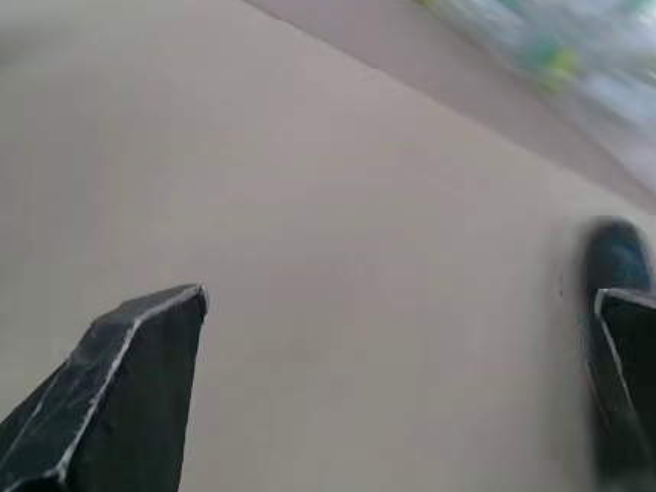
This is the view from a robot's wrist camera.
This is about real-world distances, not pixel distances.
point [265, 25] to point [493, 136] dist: 0.180m
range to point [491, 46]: 0.496m
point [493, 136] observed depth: 0.413m
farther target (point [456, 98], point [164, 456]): point [456, 98]
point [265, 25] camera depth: 0.428m
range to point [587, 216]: 0.380m
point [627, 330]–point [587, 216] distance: 0.319m
